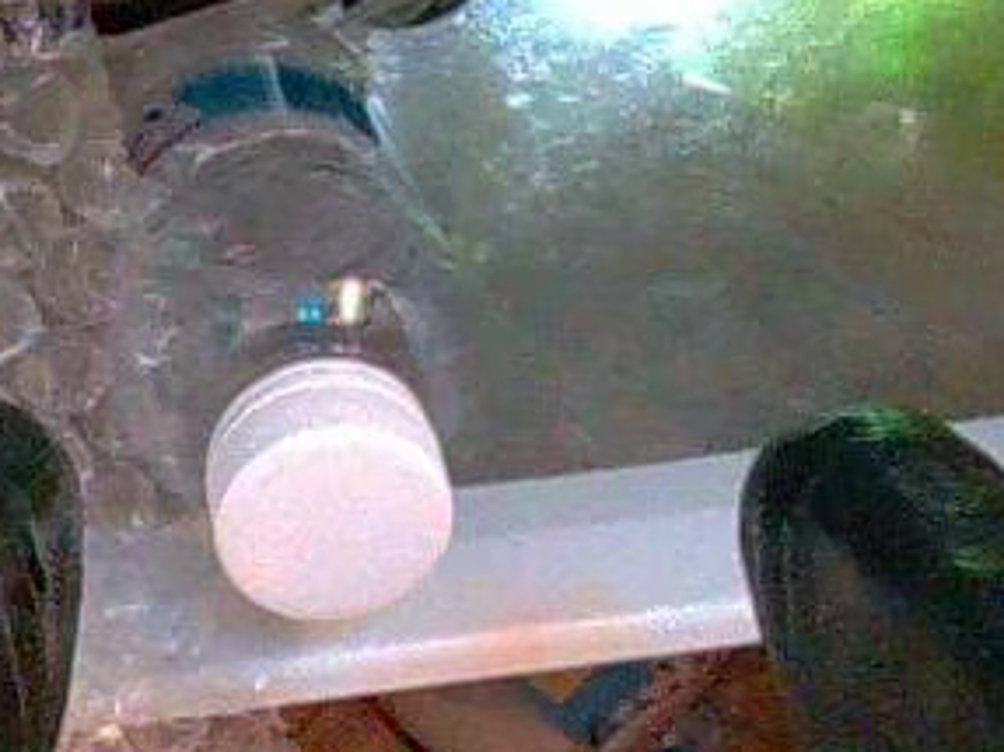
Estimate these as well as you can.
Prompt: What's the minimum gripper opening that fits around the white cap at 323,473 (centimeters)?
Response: Around 2.9 cm.

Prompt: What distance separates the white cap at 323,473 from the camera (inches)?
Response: Around 6.6 in.

